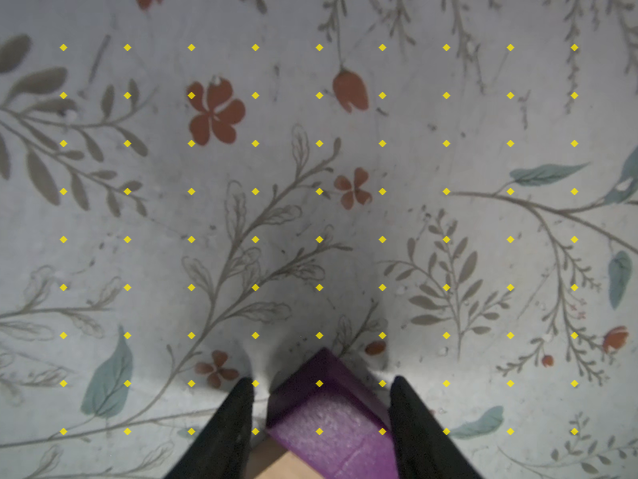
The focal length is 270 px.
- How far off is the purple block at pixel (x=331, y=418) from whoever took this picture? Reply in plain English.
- The estimated depth of the purple block at pixel (x=331, y=418) from the camera is 0.087 m.
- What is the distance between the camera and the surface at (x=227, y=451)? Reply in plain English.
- The estimated depth of the surface at (x=227, y=451) from the camera is 0.071 m.
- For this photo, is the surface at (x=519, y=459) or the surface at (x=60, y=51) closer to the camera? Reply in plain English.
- Of the surface at (x=519, y=459) and the surface at (x=60, y=51), nearest the camera position is the surface at (x=60, y=51).
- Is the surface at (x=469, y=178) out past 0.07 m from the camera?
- yep
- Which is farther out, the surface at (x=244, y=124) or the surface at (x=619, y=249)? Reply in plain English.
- Given the surface at (x=244, y=124) and the surface at (x=619, y=249), the farther one from the lens is the surface at (x=619, y=249).
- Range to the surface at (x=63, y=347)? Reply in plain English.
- The range from the camera to the surface at (x=63, y=347) is 0.087 m.
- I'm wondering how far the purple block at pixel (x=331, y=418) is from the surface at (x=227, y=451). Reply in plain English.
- Going straight from the surface at (x=227, y=451) to the purple block at pixel (x=331, y=418) covers 0.032 m.
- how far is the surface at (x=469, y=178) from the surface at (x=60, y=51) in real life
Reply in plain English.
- The 3D distance between the surface at (x=60, y=51) and the surface at (x=469, y=178) comes to 0.119 m.
